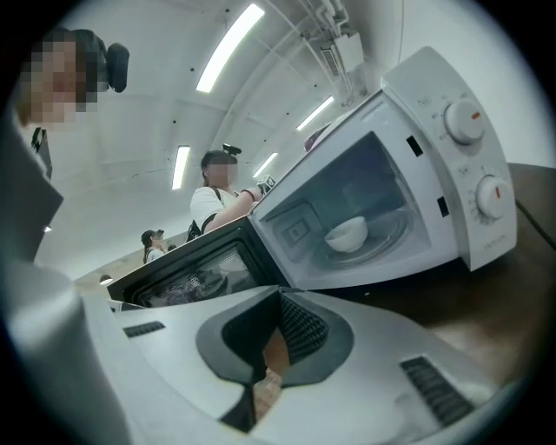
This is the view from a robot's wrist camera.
Q: For this image, is the camera closer to the turntable at (395, 234) or not, when compared with the spot at (284, 209)? Write 1 for yes and 0 for no.
A: 1
Q: So how far away from us is the spot at (398, 195) in this picture?
A: Estimated at 306 millimeters.
Q: Which of these two is further from the camera: the spot at (181, 296), the spot at (345, 206)?
A: Looks like the spot at (345, 206).
